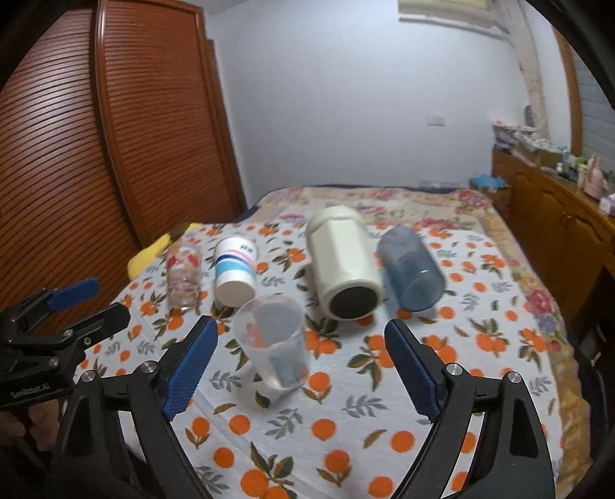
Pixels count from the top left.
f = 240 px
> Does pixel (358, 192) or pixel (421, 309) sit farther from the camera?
pixel (358, 192)
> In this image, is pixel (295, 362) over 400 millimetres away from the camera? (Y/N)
N
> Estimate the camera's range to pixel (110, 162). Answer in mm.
around 614 millimetres
